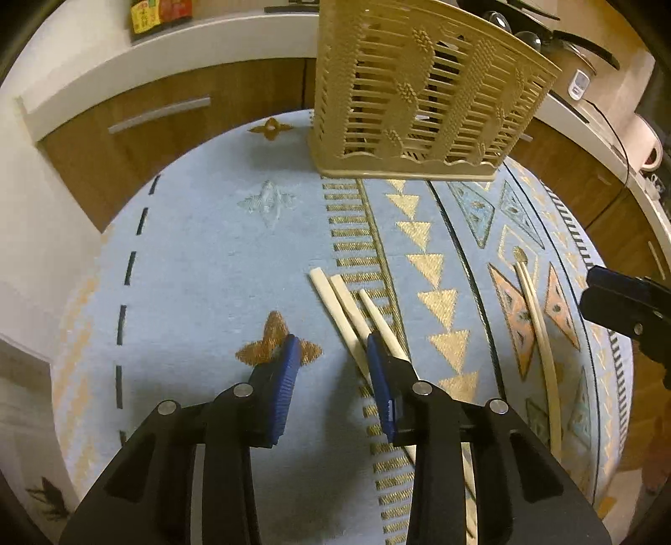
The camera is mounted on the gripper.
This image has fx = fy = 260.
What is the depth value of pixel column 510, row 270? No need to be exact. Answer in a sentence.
In camera coordinates, pixel column 510, row 270 has a depth of 17 cm.

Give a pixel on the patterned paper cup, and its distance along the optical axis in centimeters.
I can't answer that: there isn't a patterned paper cup in the photo.

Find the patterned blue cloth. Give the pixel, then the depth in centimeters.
column 201, row 260, 14 cm

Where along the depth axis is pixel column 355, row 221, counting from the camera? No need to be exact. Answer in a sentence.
Pixel column 355, row 221 lies at roughly 17 cm from the camera.

